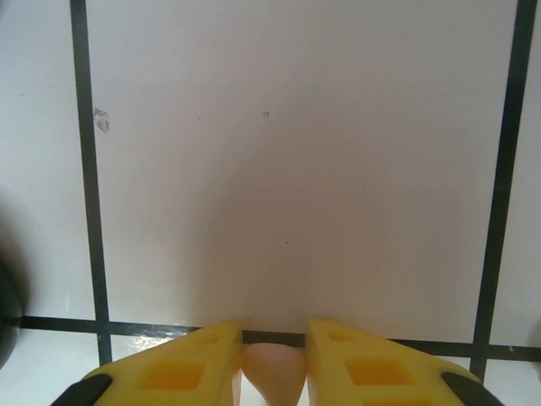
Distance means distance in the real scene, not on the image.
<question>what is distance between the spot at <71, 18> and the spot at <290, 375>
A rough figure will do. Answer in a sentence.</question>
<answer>They're about 10 centimetres apart.</answer>
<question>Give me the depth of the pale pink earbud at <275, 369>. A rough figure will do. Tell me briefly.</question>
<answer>9 centimetres.</answer>
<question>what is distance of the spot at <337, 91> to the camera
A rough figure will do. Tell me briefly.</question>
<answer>Maybe 8 centimetres.</answer>
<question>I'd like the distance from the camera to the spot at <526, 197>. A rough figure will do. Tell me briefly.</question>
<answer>About 8 centimetres from the camera.</answer>
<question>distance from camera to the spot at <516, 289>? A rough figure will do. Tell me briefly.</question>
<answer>Maybe 9 centimetres.</answer>
